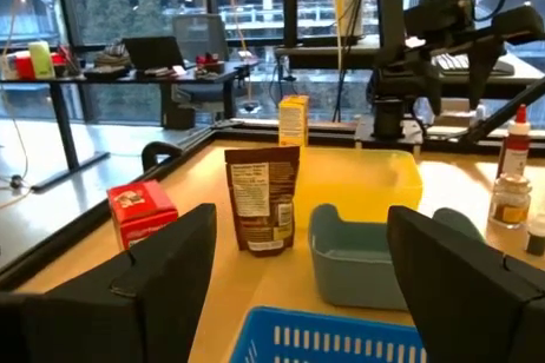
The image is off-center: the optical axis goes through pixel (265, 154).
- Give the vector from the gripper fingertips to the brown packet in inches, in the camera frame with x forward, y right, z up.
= (11.5, -0.5, 0.2)
